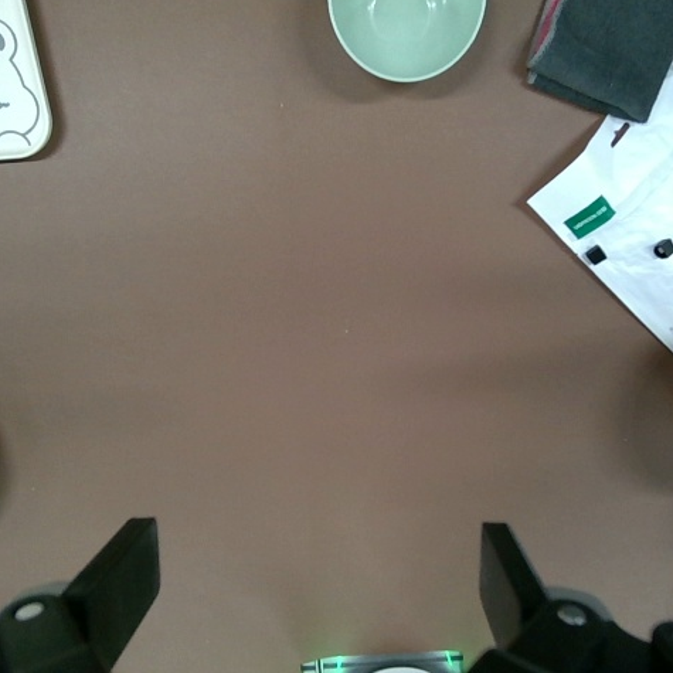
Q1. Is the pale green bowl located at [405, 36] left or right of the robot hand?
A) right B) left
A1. A

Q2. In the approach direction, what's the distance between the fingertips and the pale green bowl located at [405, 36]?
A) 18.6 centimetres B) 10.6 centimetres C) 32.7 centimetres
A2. C

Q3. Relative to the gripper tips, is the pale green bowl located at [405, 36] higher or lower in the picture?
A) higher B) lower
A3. A

